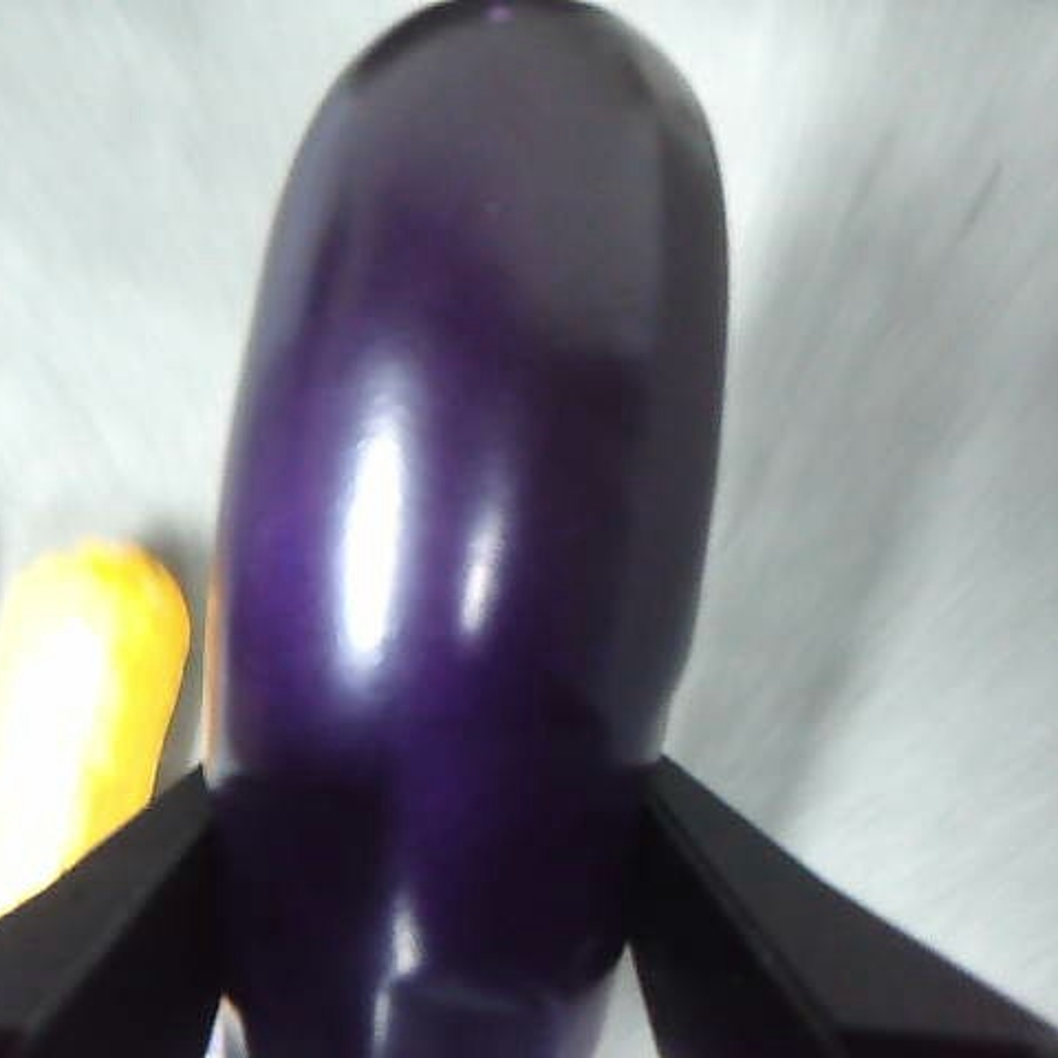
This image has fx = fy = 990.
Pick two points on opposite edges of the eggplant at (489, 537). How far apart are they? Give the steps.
Actual span ≈ 4.4 cm
Endpoints: (223, 504), (702, 564)
Apparent span = sqrt((702 - 223)^2 + (564 - 504)^2) = 483 px
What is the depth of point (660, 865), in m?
0.092
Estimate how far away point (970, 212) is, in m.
0.230
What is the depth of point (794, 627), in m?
0.232
